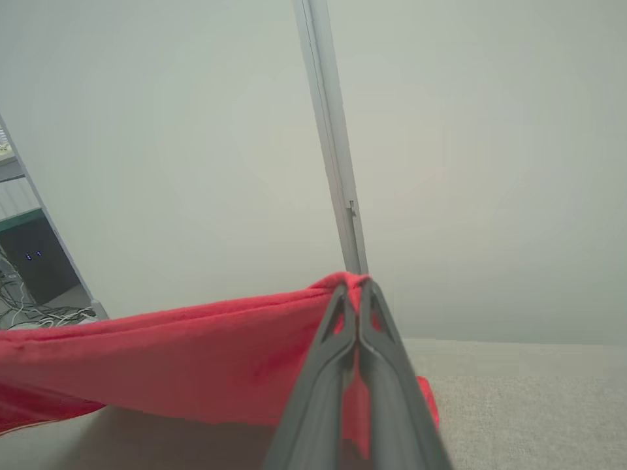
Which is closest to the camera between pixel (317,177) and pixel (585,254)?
Pixel (585,254) is closer to the camera.

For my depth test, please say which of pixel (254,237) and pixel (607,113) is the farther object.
pixel (254,237)

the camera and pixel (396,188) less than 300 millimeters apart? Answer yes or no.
No.

